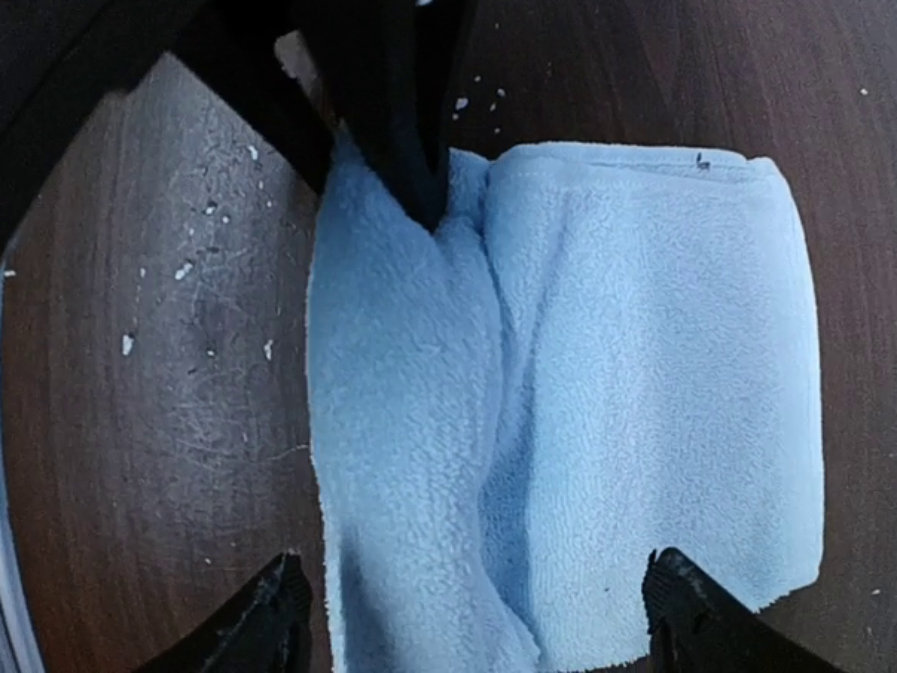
How far must you still advance to be level with the towel located at [563, 386]?
Answer: About 2.5 in
up or down, gripper frame, gripper line to the towel located at [563, 386], how far
Answer: Up: 0.3 in
lateral delta fingertips to the towel located at [563, 386]
Answer: Right: 1.0 in
